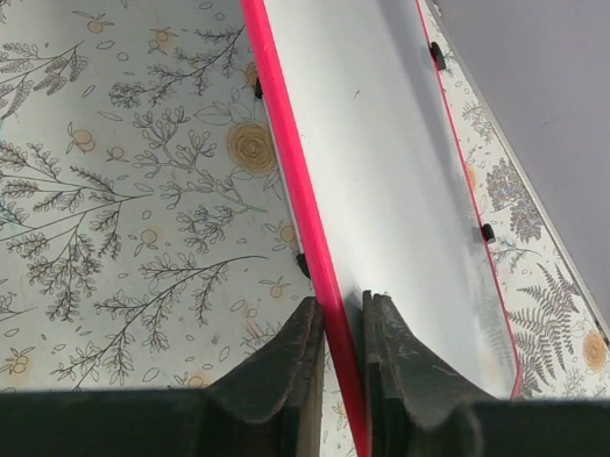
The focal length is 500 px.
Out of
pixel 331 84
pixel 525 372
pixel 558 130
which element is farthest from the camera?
pixel 558 130

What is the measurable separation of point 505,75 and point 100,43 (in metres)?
0.393

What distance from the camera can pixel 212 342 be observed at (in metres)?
0.321

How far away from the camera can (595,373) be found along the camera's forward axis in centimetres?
48.8

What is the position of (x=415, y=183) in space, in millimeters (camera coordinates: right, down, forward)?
(52, -21, 233)

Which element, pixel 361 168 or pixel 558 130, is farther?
pixel 558 130

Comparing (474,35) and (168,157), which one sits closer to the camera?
(168,157)

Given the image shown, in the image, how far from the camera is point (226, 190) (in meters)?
0.346

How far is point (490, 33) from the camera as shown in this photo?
50.7cm

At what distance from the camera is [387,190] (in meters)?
0.195

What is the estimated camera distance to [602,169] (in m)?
0.495

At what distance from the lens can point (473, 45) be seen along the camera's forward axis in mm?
524

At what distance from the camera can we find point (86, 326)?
0.958 feet

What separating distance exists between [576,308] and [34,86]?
0.507 metres

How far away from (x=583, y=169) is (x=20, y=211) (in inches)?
19.96

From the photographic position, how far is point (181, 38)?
35.4 centimetres

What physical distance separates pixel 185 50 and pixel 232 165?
0.085 m

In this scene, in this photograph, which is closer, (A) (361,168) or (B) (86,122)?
(A) (361,168)

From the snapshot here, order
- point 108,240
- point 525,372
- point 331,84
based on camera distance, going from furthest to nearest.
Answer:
1. point 525,372
2. point 108,240
3. point 331,84

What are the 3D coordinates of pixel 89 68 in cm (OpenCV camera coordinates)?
(-13.1, -9.8, 32.3)

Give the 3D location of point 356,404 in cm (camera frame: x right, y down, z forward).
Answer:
(1.4, 4.6, 12.8)

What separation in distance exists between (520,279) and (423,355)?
41.4cm

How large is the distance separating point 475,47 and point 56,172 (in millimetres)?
425
